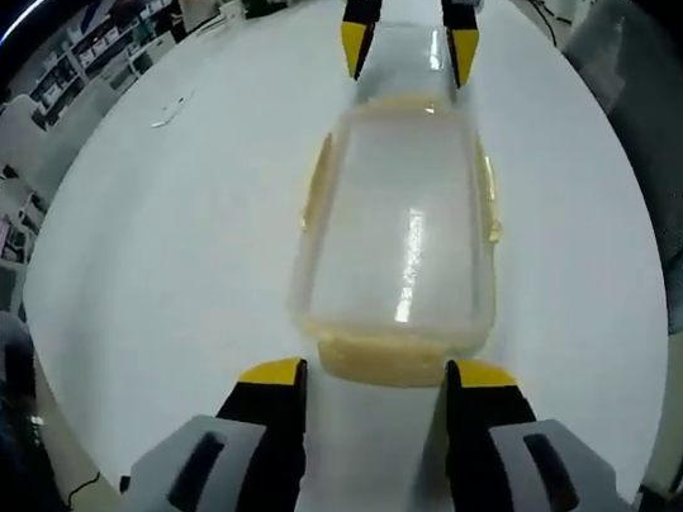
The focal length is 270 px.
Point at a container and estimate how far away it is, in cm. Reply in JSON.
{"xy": [392, 297], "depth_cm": 14.0}
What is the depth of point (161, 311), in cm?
14.6
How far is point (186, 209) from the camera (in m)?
0.185
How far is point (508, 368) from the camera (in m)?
0.117
